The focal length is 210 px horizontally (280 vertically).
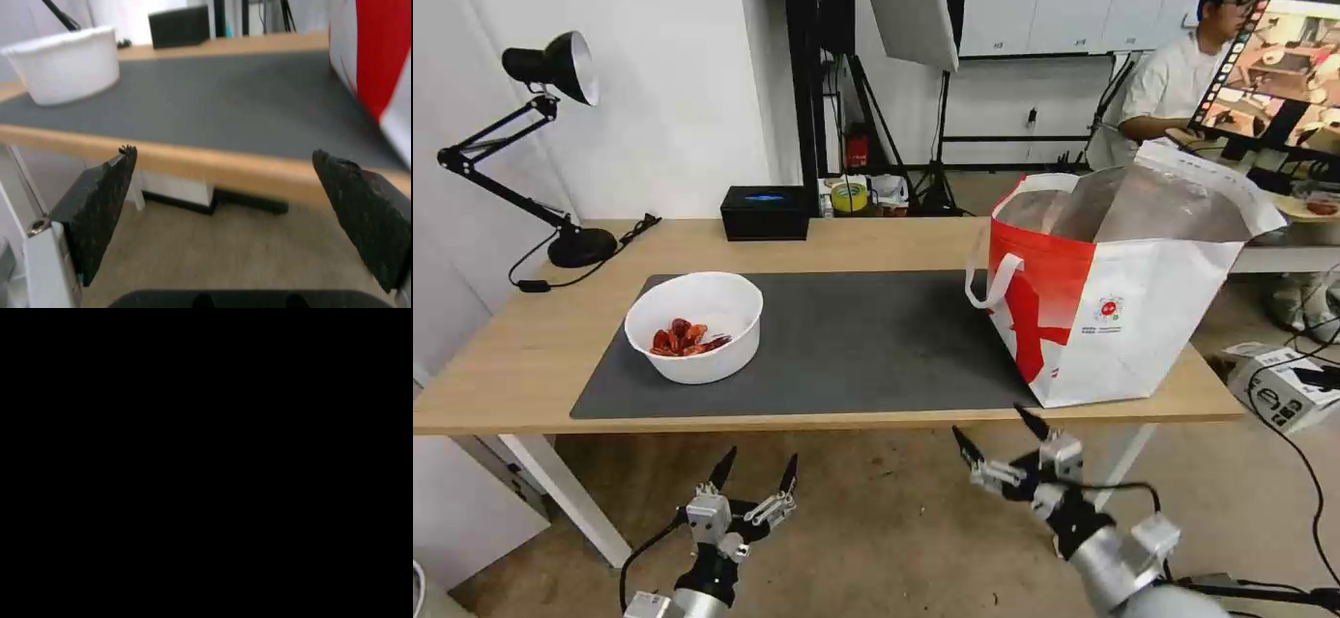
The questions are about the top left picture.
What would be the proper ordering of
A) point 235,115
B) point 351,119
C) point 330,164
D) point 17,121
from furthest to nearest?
point 17,121
point 235,115
point 351,119
point 330,164

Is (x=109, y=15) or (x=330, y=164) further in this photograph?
(x=109, y=15)

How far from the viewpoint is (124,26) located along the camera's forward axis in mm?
987

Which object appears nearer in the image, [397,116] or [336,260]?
[397,116]

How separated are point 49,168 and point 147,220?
55.7cm

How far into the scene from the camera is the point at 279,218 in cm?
116.5

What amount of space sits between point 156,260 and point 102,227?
43.19 inches

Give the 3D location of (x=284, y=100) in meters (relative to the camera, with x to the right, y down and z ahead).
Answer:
(0.117, -0.059, 0.309)

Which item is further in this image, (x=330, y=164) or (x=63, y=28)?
(x=63, y=28)

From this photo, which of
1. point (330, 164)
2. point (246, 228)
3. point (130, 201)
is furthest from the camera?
point (130, 201)

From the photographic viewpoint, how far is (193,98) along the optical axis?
1.211 ft

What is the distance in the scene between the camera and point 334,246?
1012mm

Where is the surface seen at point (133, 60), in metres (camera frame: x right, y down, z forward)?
(-0.249, -0.242, 0.712)

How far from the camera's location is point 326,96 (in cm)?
30.1

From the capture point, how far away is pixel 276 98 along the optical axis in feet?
1.05

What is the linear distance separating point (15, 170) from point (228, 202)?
0.99 m

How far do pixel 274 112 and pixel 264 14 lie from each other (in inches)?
68.14

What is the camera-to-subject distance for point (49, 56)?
0.39m

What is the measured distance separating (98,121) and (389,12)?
38.6 cm

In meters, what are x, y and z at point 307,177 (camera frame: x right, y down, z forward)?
(0.097, 0.017, 0.198)

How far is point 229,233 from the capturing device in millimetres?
1147

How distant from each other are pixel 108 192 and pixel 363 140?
0.799 feet

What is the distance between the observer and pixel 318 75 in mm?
368
